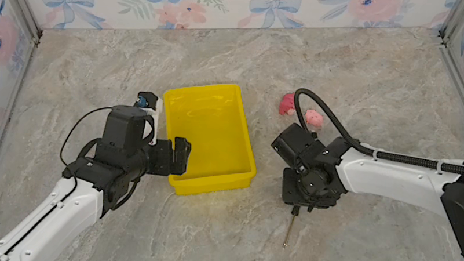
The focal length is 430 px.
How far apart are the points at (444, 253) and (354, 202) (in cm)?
18.9
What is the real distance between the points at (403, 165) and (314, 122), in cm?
45.0
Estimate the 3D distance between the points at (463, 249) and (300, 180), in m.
0.319
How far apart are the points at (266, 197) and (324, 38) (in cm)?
50.4
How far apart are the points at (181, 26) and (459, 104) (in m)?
0.761
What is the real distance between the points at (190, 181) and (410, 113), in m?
0.572
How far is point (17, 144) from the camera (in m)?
1.007
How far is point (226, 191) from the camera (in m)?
0.928
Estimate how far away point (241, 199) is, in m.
0.922
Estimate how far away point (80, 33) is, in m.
1.226
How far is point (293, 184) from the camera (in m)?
0.836
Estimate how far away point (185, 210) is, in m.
0.908
